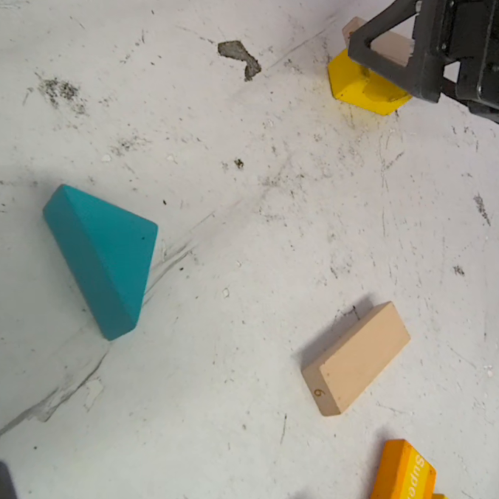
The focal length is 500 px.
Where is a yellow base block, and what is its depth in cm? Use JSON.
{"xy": [365, 88], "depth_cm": 35.9}
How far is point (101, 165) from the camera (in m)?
0.233
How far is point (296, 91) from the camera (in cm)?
34.1
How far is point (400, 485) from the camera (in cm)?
25.6
